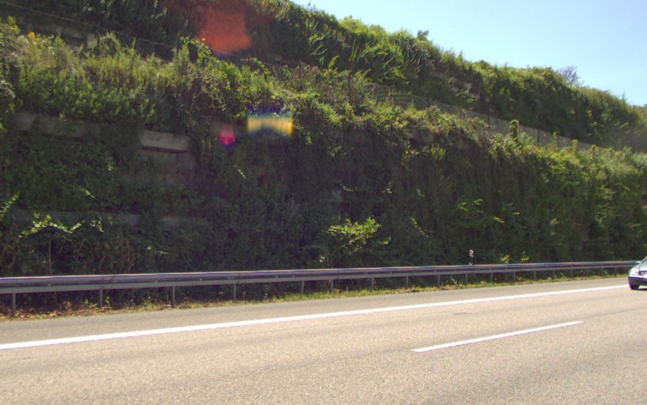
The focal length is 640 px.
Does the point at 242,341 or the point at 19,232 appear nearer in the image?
the point at 242,341

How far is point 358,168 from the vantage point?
85.1 feet

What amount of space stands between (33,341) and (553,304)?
12.4 meters

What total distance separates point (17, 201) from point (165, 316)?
222 inches

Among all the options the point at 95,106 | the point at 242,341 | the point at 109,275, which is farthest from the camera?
the point at 95,106

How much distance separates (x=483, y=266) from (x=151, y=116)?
14217 mm

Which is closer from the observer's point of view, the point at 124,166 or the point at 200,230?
the point at 124,166

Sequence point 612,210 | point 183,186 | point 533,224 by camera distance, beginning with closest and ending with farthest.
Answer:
point 183,186 < point 533,224 < point 612,210

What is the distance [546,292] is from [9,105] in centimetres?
1645

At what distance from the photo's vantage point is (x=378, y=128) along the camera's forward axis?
27335 mm

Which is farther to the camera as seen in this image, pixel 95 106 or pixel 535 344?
pixel 95 106

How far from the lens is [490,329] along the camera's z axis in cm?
1140

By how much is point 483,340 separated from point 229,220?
37.0 ft

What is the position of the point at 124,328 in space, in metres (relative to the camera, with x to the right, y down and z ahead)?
(-3.36, 2.05, 10.34)

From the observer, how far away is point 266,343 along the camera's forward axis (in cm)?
916

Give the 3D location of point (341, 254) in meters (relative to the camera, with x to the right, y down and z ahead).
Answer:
(0.58, 1.79, 22.86)

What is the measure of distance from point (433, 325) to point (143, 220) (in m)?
9.19

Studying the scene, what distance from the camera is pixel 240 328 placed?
10734 mm

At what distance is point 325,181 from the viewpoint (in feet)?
79.7

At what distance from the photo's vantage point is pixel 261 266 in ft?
65.5

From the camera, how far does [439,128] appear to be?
31.2 m

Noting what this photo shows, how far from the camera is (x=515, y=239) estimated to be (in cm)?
3410

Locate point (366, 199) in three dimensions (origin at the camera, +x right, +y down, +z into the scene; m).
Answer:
(1.61, -0.07, 25.63)
